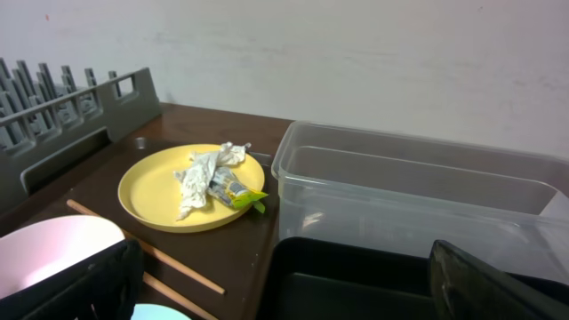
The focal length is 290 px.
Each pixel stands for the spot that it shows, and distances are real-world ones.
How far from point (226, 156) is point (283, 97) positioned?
0.760 feet

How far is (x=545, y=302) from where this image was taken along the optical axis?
0.060 m

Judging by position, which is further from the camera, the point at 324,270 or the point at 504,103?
the point at 504,103

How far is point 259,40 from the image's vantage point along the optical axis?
562 mm

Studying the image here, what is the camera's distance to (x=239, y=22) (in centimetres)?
55.5

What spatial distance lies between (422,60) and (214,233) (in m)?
0.458

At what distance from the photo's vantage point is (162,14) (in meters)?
0.583

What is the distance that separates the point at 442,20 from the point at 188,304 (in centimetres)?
54.9

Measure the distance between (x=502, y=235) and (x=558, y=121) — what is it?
421 millimetres

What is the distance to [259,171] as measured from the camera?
0.412 meters

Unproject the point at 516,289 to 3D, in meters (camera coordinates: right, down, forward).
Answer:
(0.055, 0.031, 0.067)

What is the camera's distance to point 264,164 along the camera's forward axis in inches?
18.01

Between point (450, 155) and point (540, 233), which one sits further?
point (450, 155)

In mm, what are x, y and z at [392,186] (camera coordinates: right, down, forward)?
(145, 36, 378)

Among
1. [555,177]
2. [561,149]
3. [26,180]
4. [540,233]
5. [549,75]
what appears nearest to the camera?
[540,233]

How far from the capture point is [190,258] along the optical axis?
0.297m

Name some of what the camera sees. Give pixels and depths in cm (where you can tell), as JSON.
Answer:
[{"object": "crumpled white napkin", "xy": [203, 172], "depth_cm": 37.2}, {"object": "tub", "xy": [418, 190]}]

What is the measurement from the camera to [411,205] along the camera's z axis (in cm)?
24.1
